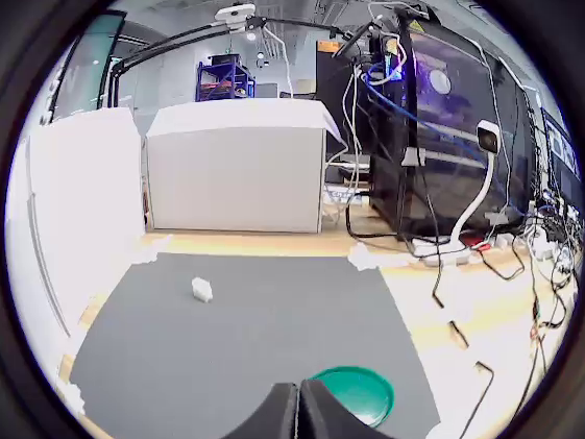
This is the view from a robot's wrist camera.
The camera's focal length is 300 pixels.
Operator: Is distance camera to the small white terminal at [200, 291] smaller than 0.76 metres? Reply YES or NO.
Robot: YES.
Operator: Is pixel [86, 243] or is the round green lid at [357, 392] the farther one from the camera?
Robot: Pixel [86, 243].
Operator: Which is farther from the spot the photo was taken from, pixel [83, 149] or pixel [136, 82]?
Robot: Pixel [136, 82].
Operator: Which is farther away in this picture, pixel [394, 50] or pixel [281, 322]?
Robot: Pixel [394, 50].
